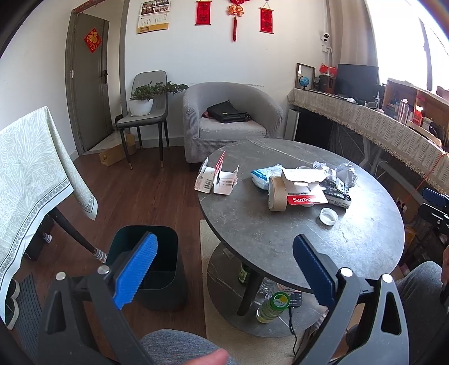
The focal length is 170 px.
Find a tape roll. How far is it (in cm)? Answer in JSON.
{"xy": [276, 194], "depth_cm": 23.1}
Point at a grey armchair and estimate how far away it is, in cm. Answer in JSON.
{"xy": [230, 131], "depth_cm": 112.4}
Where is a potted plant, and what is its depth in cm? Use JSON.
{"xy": [142, 101], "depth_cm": 114.6}
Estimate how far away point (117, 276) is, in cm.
6.2
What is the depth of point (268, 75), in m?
1.44
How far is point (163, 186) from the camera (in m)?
1.18
